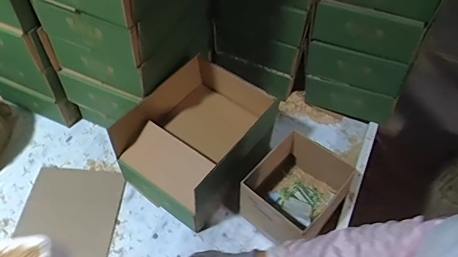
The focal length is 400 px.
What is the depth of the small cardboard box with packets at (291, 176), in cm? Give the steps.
Edge pixels: (327, 148), (263, 233)
True span ≈ 19.8 cm
Span in the image = √((327 − 263)² + (233 − 148)²) = 106 px
Depth = focal length × true span / span in the image = 400 × 19.8 / 106 = 74.7 cm
